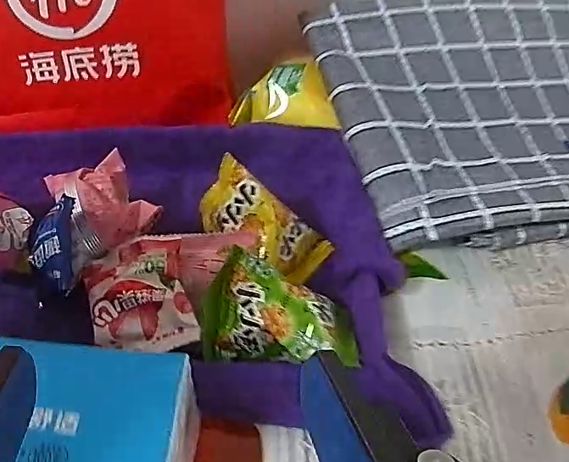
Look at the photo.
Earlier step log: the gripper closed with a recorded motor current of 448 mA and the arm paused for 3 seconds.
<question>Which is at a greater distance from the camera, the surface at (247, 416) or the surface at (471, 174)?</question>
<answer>The surface at (471, 174).</answer>
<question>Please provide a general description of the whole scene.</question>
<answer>Several small, colourful wrapped packets are gathered in a soft container. A red item with white Chinese characters, a folded checked cloth and a blue box are arranged around it. Dark gripper fingers are visible at the lower edge of the view.</answer>
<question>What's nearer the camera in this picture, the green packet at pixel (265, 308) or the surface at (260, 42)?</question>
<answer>The green packet at pixel (265, 308).</answer>
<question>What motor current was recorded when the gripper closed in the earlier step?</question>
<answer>448 mA.</answer>
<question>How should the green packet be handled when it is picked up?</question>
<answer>It should be grasped gently so that its wrapper is not torn and its contents are not crushed.</answer>
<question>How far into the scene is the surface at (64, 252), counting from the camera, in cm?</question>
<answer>26.0 cm.</answer>
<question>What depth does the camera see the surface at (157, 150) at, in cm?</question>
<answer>38.2 cm.</answer>
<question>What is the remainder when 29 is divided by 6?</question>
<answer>The remainder is 5.</answer>
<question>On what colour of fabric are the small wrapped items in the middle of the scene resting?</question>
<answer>Purple fabric.</answer>
